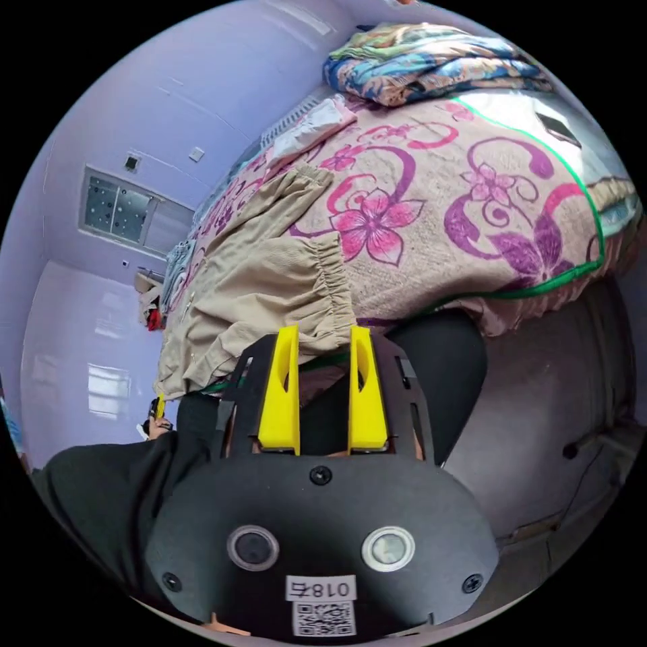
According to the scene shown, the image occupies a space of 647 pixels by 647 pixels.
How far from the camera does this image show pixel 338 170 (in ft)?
0.948

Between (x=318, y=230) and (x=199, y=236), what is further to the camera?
(x=199, y=236)

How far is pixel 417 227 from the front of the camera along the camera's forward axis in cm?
18.9

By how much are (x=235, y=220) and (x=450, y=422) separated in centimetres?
65.3

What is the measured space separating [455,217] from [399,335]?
15.6cm

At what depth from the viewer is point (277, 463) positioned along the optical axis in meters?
0.047

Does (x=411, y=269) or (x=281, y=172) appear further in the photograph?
(x=281, y=172)

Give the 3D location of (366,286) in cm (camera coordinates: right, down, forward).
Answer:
(4.8, -5.3, 22.0)

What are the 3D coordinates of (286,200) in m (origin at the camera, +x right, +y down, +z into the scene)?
(-0.083, -0.269, 0.334)

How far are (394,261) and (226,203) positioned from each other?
886mm

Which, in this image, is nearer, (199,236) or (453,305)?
(453,305)

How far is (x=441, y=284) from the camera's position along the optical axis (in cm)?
17.0

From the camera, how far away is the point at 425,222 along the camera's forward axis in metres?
0.182

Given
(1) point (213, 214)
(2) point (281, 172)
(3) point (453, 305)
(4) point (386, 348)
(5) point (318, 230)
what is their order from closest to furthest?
(4) point (386, 348) → (3) point (453, 305) → (5) point (318, 230) → (2) point (281, 172) → (1) point (213, 214)

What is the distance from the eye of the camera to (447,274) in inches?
6.46

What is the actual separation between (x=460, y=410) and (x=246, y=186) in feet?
3.054

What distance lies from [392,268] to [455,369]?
0.131m

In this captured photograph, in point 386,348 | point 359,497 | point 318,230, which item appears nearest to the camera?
point 359,497

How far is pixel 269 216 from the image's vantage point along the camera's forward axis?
0.374m

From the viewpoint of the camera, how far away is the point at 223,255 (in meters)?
0.518

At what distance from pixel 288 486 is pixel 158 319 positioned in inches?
112.96

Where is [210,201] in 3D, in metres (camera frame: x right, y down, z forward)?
(-0.859, -0.959, 1.067)

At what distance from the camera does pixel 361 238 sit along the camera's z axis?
0.227 meters
